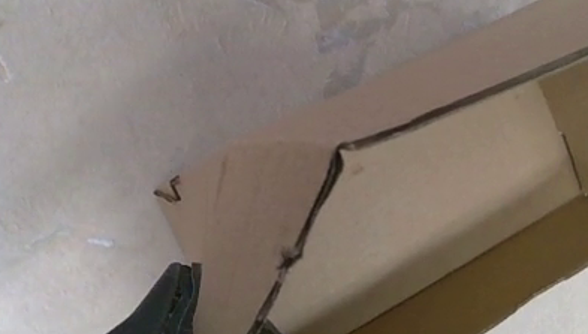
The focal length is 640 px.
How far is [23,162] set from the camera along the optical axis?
228 millimetres

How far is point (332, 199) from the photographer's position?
261 mm

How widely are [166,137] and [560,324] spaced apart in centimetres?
20.3

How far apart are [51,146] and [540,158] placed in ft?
0.69

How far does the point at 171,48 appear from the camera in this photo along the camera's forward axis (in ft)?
0.82

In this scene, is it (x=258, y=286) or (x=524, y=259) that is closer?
(x=258, y=286)

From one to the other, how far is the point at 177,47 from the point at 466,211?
0.14 m

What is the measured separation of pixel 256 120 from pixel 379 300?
0.293 feet

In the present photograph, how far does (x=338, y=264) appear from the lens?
26.2 centimetres

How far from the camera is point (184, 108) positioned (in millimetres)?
251

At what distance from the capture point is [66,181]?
23.4 cm

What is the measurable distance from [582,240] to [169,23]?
0.19 meters

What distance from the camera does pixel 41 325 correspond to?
228mm

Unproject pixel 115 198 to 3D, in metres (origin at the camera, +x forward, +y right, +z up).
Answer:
(0.240, -0.068, -0.012)

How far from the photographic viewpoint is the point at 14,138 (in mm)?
228

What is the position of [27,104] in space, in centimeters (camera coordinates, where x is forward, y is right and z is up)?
(23.0, -9.9, 2.3)

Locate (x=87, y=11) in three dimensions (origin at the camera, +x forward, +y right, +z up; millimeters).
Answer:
(239, -79, 59)

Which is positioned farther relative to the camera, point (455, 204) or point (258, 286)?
point (455, 204)

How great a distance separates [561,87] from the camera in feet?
0.95

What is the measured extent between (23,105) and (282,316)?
12.7 cm
